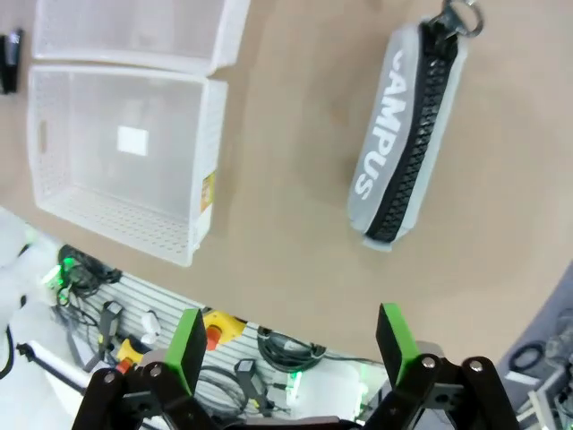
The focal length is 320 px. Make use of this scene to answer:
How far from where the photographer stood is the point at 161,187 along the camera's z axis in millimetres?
411

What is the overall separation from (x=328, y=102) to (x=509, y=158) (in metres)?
0.213

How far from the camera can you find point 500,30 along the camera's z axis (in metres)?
0.244

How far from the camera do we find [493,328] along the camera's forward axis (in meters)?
0.390

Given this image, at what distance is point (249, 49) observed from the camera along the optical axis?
317 millimetres

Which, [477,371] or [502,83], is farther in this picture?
[502,83]

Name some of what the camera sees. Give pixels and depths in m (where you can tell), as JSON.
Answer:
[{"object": "pencil case", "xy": [407, 134], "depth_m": 0.233}, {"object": "stapler", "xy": [11, 58]}]

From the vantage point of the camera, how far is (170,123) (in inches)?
14.57

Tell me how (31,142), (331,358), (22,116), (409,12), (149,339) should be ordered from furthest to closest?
(149,339) → (331,358) → (22,116) → (31,142) → (409,12)

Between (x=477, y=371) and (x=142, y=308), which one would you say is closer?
(x=477, y=371)

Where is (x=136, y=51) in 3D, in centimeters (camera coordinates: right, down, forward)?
(-18.7, -20.7, 33.3)

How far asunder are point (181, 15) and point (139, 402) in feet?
1.238

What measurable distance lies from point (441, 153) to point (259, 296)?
306 millimetres

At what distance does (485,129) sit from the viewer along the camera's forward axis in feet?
0.964

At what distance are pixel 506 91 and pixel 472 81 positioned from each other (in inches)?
1.65

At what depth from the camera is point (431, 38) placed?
8.24 inches

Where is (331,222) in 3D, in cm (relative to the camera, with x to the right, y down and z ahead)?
(5.1, 0.4, 38.0)

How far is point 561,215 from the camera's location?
0.303 meters
